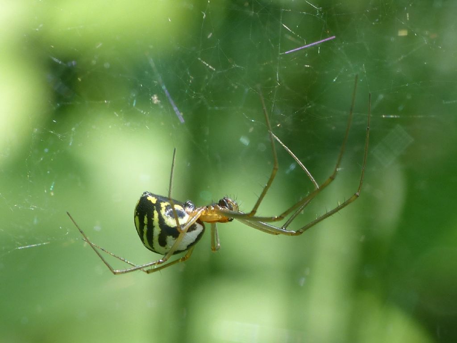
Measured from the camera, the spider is 3.7 cm away.
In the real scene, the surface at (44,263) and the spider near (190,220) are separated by 1.4 cm, point to point.
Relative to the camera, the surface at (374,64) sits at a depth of 4.3 cm.
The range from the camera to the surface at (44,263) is 4.4 cm.
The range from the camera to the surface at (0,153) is 3.8 cm.
